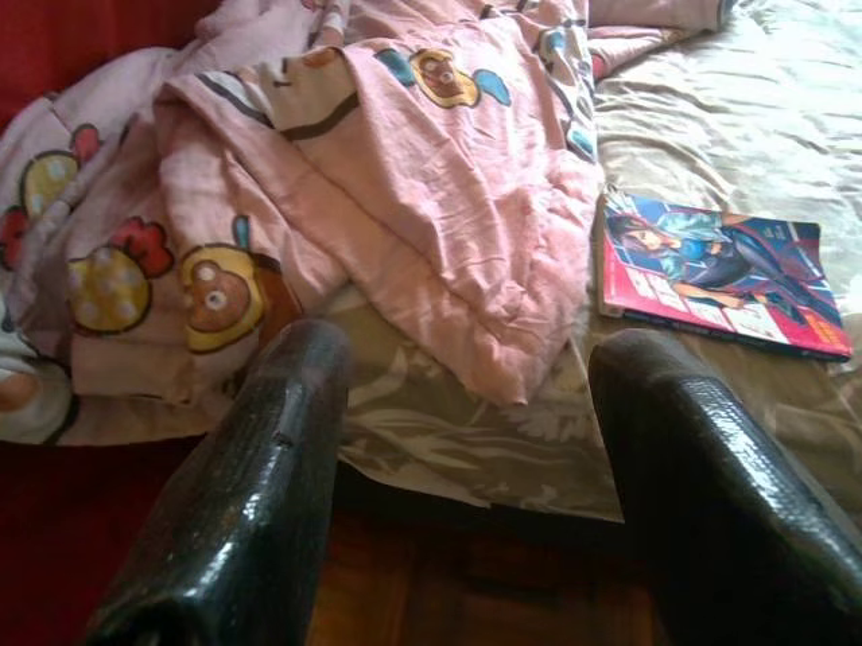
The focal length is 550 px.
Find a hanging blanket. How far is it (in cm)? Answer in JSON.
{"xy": [406, 202], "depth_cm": 44.7}
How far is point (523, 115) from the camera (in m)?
0.58
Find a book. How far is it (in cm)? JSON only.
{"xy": [721, 269], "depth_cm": 51.0}
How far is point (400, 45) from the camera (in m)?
0.54
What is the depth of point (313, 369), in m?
0.08
